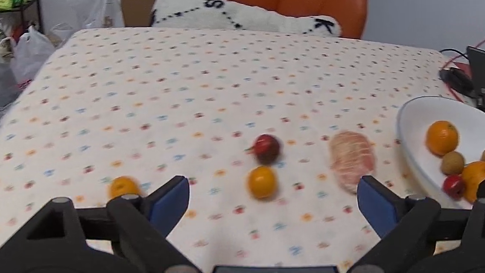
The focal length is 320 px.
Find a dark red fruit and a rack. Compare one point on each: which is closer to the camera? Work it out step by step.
Dark red fruit: at (267, 148), depth ~ 27.2 cm
Rack: at (25, 5), depth ~ 121.3 cm
Comparison: 27.2 < 121.3
Closer to the camera: dark red fruit
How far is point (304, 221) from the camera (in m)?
0.24
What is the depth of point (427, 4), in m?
1.29
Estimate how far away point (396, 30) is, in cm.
152.9
